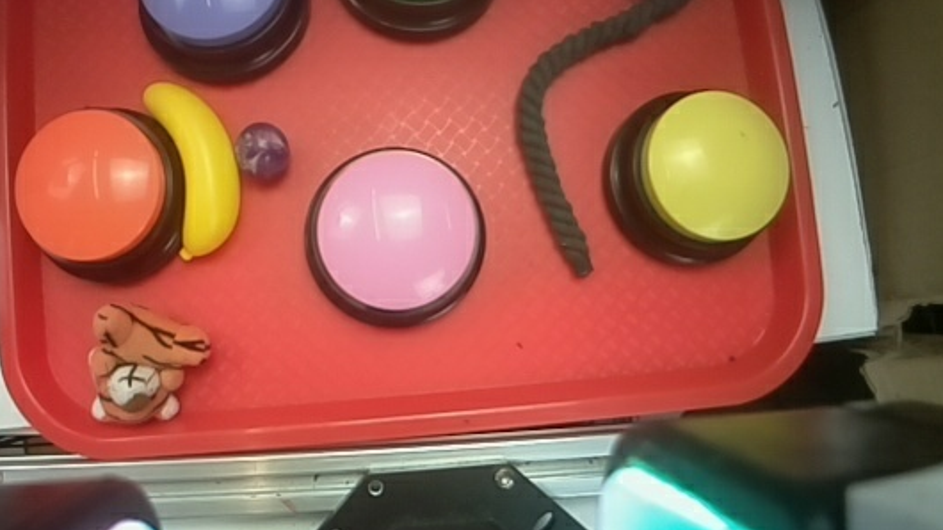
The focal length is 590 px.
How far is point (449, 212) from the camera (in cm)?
26.3
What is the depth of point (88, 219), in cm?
26.0
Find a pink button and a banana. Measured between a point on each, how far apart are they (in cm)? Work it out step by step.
Pink button: pixel (395, 233), depth ≈ 26.2 cm
Banana: pixel (203, 166), depth ≈ 27.1 cm
Difference across the image ≈ 9.5 cm
Depth difference = 27.1 - 26.2 = 0.9 cm
Distance = √(difference across the image² + depth difference²) = √(9.5² + 0.9²) = 9.5 cm
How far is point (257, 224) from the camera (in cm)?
28.8
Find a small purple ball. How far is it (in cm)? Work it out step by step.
Location: (264, 150)
Edge pixels: (263, 123), (263, 184)
Apparent size = 184 - 123 = 61 px
True size ≈ 2.8 cm
Distance = focal length · true size / apparent size = 590 · 2.8 / 61 = 27.1 cm
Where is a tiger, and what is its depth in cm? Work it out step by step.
Location: (141, 360)
Edge pixels: (141, 422), (153, 311)
Apparent size = √((153 - 141)² + (422 - 311)²) = 112 px
True size ≈ 5.2 cm
Distance = focal length · true size / apparent size = 590 · 5.2 / 112 = 27.4 cm
